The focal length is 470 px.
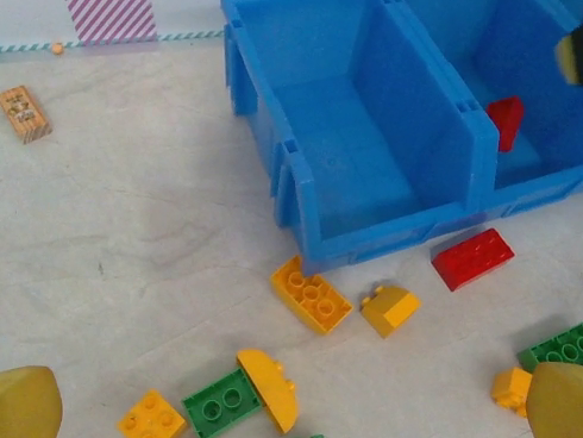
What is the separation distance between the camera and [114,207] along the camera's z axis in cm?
41.8

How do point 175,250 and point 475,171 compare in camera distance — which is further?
point 175,250

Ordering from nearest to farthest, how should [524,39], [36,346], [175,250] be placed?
[36,346], [175,250], [524,39]

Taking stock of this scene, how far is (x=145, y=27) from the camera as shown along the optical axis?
53.6 cm

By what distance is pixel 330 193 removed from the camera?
443 millimetres

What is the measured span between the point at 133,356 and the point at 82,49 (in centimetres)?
36.9

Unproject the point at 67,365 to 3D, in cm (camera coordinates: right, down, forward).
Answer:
(-16.9, 11.0, 34.9)

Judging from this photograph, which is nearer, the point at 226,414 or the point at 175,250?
the point at 226,414

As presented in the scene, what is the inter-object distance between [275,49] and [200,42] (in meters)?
0.140

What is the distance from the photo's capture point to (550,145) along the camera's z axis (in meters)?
0.474

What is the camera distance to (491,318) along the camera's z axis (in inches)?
15.73

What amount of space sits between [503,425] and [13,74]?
0.565 metres

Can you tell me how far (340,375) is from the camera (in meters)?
0.364

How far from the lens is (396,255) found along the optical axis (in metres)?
0.421

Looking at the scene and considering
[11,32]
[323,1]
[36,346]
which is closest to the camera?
[36,346]

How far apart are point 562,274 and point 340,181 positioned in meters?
0.220

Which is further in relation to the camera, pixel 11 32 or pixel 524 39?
pixel 11 32

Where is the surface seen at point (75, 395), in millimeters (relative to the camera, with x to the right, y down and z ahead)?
(-158, 129, 339)

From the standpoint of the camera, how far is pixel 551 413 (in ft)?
0.283

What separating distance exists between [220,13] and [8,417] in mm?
540

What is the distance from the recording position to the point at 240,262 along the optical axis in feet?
1.325

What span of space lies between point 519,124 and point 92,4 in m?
0.477

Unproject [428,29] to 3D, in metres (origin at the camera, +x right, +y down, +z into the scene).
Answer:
(0.150, -0.207, 0.505)
